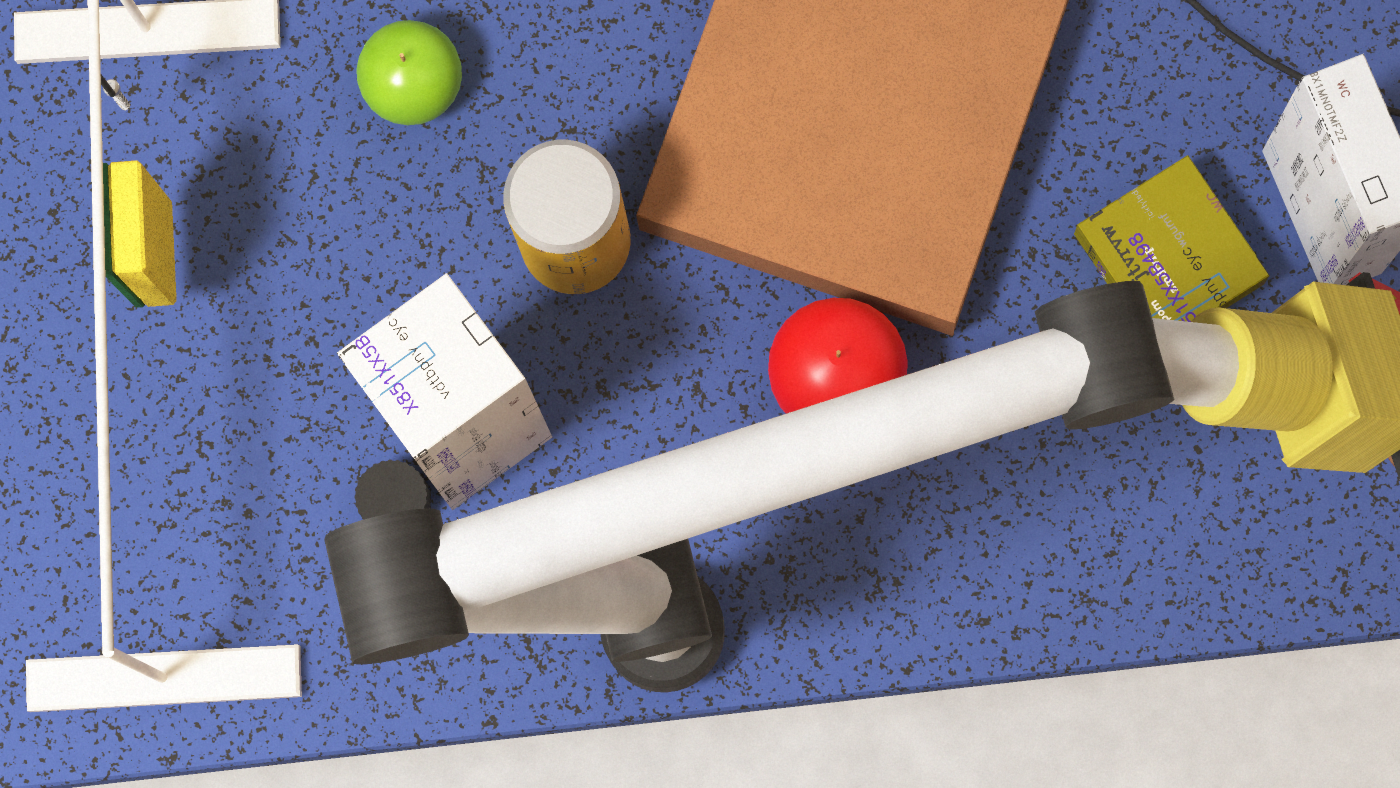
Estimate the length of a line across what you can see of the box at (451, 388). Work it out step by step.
Actual size ~ 7.3 cm
Opposite edges: (394, 431), (504, 350)
Apparent size = sqrt((504 - 394)**2 + (431 - 350)**2) = 137 px
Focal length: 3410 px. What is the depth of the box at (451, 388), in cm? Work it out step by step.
Distance from the camera = focal length * actual size / apparent size = 3410 * 7.3 / 137 = 181.7 cm
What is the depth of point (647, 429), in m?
2.015
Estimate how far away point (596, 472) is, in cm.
201.2
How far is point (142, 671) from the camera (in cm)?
192.0
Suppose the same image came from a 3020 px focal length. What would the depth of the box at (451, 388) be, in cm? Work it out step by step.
Distance from the camera = focal length * actual size / apparent size = 3020 * 7.3 / 137 = 160.9 cm
